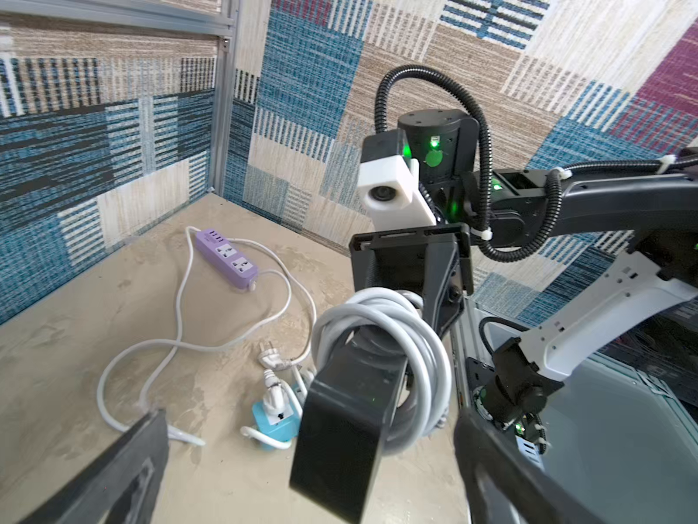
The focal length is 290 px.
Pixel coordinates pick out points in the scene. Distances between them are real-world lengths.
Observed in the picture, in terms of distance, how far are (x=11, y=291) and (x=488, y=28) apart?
34.64 inches

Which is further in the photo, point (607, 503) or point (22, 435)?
point (607, 503)

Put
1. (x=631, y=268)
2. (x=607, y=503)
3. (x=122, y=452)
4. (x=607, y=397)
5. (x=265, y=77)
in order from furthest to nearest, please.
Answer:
(x=607, y=397) > (x=265, y=77) > (x=607, y=503) > (x=631, y=268) > (x=122, y=452)

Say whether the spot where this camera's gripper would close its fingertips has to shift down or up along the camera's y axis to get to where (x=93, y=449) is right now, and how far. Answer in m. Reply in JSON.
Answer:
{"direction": "down", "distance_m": 0.157}

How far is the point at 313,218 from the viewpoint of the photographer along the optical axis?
82.4cm

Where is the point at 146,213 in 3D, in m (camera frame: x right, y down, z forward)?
(-0.453, -0.100, 0.600)

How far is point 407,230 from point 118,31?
0.521 m

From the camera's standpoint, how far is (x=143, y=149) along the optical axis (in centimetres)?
52.8

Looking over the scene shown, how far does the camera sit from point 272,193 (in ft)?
2.640

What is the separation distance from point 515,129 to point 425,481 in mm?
620

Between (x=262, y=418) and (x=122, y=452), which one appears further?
(x=262, y=418)

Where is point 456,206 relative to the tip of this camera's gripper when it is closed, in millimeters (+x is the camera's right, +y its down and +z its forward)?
(114, -99, 204)

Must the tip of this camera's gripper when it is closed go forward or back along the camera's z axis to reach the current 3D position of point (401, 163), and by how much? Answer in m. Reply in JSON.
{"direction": "forward", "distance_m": 0.114}

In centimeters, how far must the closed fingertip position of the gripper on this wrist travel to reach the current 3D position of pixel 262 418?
34.3

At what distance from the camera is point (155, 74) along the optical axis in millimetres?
493

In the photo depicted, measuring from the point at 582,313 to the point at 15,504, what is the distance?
70.2cm

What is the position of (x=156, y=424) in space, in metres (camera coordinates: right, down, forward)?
(-0.060, 0.047, 0.085)

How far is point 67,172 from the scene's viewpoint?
39.4cm

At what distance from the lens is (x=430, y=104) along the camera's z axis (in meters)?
0.630

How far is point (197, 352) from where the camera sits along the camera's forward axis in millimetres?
441

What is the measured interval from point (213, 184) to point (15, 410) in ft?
2.070

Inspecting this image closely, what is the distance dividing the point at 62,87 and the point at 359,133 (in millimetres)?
536

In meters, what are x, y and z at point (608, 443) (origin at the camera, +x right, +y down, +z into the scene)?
(0.494, 0.327, 0.645)

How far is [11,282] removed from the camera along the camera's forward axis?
363 mm

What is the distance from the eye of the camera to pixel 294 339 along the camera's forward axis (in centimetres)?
53.2

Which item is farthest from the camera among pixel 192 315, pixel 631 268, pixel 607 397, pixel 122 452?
pixel 607 397

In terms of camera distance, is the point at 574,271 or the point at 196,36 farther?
the point at 574,271
